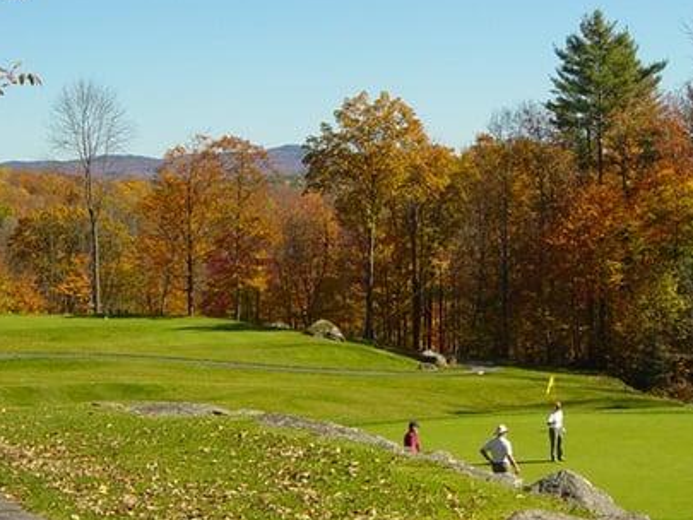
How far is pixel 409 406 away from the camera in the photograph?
43.0 metres

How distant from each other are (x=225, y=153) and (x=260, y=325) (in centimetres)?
1683

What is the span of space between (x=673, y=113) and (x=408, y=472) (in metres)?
54.8

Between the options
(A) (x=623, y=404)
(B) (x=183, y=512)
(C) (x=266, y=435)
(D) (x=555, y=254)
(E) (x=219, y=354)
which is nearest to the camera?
(B) (x=183, y=512)

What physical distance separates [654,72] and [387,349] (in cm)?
2902

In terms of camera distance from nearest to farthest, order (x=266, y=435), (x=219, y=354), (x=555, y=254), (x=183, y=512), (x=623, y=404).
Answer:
1. (x=183, y=512)
2. (x=266, y=435)
3. (x=623, y=404)
4. (x=219, y=354)
5. (x=555, y=254)

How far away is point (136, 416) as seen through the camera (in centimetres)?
2728

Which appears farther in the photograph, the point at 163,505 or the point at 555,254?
the point at 555,254

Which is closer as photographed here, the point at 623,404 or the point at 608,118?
the point at 623,404

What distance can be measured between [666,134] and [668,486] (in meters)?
47.6

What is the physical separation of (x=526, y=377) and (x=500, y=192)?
70.9 feet

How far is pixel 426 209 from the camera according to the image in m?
76.8

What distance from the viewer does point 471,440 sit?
27979 mm

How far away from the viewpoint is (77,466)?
18851 mm

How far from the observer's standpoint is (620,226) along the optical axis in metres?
60.8

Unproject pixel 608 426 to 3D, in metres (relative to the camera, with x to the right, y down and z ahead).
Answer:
(7.62, 4.86, 29.34)

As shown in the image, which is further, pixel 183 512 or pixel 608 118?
pixel 608 118

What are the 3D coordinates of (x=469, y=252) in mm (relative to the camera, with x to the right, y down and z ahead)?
(9455, -591, 78021)

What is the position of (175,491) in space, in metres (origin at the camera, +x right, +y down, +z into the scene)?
(-2.73, 3.70, 16.40)

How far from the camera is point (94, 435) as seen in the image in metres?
23.1

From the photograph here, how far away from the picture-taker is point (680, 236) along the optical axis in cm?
5907

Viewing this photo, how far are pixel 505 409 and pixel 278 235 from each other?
37.1m

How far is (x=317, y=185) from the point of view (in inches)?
2608
